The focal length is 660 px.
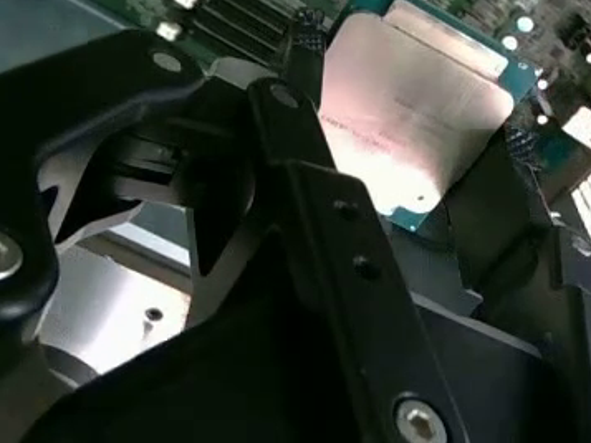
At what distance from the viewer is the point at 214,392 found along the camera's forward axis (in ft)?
0.220

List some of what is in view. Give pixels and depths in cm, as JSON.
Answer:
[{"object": "cpu", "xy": [406, 113], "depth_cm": 14.0}]

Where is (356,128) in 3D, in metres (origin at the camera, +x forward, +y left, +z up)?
(0.144, -0.014, 0.021)

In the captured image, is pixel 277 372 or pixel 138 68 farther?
pixel 138 68

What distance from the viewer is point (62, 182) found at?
90mm

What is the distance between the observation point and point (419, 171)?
150 millimetres

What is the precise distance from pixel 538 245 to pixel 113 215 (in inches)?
2.91

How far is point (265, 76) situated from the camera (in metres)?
0.122

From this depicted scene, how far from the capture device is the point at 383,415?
62 mm

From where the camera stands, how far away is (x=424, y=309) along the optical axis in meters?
0.086

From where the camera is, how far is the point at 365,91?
0.138 meters

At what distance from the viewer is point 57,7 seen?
32.1 cm

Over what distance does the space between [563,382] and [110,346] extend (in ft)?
1.416

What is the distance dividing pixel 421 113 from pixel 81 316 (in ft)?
1.226

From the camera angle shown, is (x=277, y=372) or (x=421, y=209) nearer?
(x=277, y=372)

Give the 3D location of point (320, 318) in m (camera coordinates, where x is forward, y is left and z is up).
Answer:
(0.073, -0.003, -0.010)

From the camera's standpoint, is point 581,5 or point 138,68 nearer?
point 138,68

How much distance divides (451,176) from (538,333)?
0.058m
